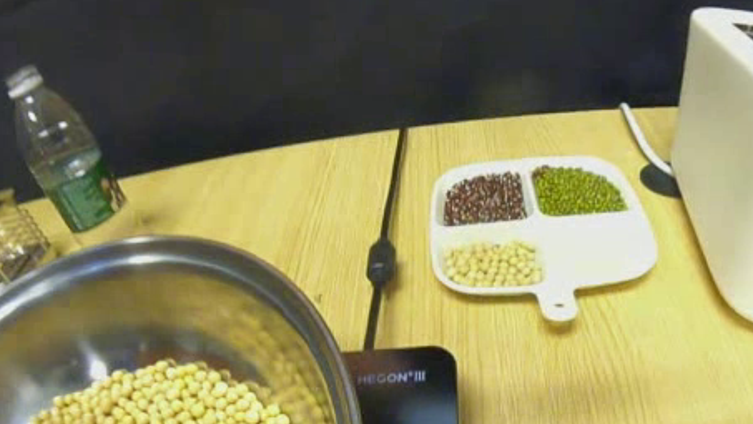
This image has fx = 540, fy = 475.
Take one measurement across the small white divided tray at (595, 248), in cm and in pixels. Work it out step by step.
Physical span ≈ 17.1 cm
Edge pixels: (430, 247), (653, 233)
Span in the image = √((653 - 430)² + (247 - 233)²) = 223 px
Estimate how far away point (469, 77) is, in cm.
60.8
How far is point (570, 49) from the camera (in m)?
0.57
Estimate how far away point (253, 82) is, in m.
0.60
